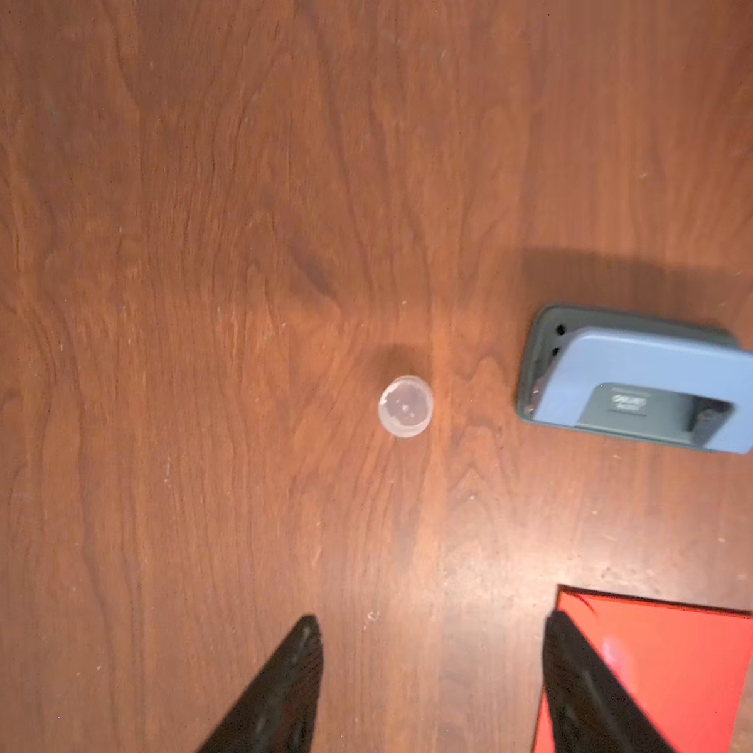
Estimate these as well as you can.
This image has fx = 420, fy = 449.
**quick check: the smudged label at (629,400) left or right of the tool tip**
Right

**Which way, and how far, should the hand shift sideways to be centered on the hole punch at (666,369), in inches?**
3.7 in right

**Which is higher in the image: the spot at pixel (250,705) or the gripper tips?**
The gripper tips

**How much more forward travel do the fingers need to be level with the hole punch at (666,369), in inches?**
3.7 in

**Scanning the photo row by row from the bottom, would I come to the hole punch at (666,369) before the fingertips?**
No

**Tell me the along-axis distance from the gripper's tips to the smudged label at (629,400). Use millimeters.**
127 mm

